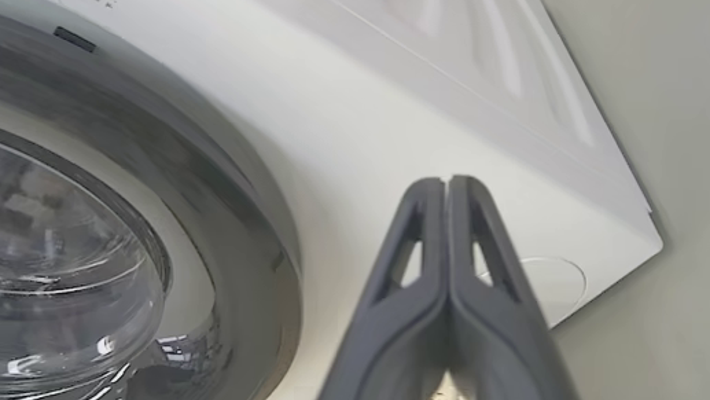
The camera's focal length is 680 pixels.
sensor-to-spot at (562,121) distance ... 21 inches.
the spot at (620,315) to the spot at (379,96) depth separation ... 6 inches.
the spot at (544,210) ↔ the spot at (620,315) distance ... 6 inches.
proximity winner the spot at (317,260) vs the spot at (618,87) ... The spot at (317,260).
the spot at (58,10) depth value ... 14 inches.
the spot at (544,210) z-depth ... 19 inches.
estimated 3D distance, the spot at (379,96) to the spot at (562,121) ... 8 inches.
